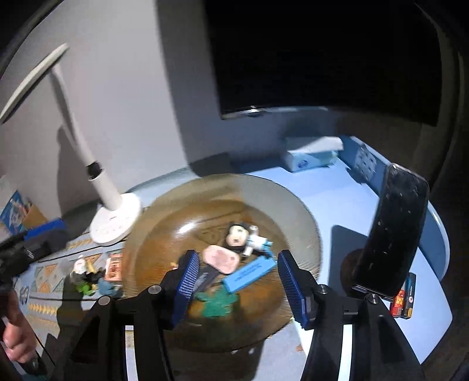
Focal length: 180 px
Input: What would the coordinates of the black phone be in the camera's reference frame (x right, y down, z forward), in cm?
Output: (17.9, 5.9, 15.4)
